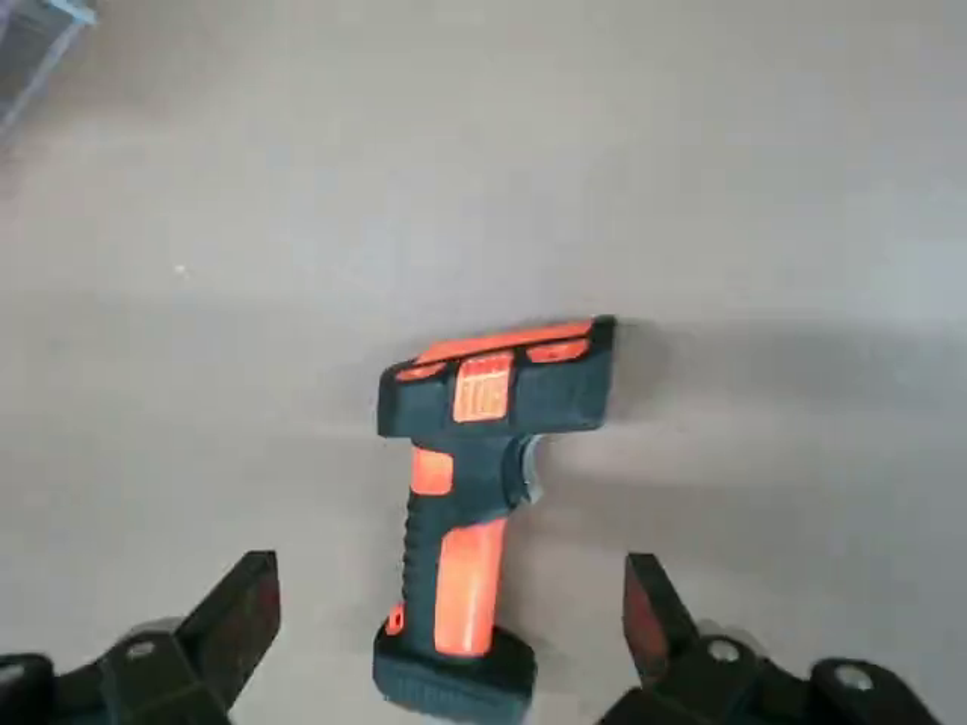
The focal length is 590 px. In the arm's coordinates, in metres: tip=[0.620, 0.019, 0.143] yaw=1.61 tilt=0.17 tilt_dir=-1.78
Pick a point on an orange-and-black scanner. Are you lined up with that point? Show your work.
Orange-and-black scanner: at (475, 401)
Where the gripper would land: (504, 474)
Error right in the picture ~ -0.009 m
Error up in the picture ~ 0.032 m
Picture right, in the arm's axes = (cos(yaw), sin(yaw)) = (cos(1.61), sin(1.61)) = (-0.039, 0.999)
Picture up, in the arm's axes = (-sin(yaw), cos(yaw)) = (-0.999, -0.039)
Move = error right * picture right + error up * picture up = -0.009 * (-0.039, 0.999) + 0.032 * (-0.999, -0.039) = (-0.032, -0.010) m
Goal = tip + move = (0.620, 0.019) + (-0.032, -0.010) = (0.588, 0.009) m
Length of the move = sqrt((-0.032)**2 + (-0.010)**2) = 0.034 m
Lined up (within 0.02 m)? 0.034 >= 0.02, so no
